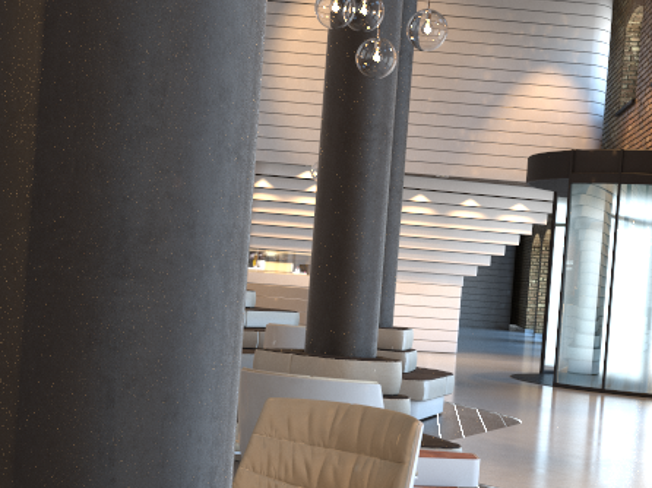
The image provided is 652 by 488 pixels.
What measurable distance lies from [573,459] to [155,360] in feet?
25.7

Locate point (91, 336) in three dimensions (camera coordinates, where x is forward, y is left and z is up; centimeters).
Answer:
(125, 23, -9)

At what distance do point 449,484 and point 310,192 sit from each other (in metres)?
14.2

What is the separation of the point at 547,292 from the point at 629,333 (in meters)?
2.78

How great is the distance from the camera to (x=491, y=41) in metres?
19.4

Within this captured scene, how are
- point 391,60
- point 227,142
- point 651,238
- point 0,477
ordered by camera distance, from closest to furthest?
1. point 0,477
2. point 227,142
3. point 391,60
4. point 651,238

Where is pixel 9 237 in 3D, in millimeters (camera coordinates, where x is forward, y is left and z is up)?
(1255, 313, 7)

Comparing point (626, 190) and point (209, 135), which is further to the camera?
point (626, 190)

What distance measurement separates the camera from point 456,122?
19.3 metres

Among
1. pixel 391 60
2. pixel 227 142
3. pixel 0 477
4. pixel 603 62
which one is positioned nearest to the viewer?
pixel 0 477

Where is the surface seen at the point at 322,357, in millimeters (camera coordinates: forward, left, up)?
(6409, 21, -564)

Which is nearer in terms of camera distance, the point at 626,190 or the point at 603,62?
the point at 626,190

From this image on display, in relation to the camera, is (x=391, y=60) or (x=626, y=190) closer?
(x=391, y=60)

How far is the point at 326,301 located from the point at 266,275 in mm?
13271

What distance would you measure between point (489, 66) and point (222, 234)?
18406mm

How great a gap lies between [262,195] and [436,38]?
14.1 metres

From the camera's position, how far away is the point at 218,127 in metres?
1.33

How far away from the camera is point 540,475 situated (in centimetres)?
789

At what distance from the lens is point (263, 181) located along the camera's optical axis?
19221 millimetres

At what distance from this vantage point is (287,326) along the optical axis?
28.9ft

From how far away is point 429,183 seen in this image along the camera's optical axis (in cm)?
1993

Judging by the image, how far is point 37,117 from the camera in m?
1.25

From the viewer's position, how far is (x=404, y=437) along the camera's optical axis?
337cm
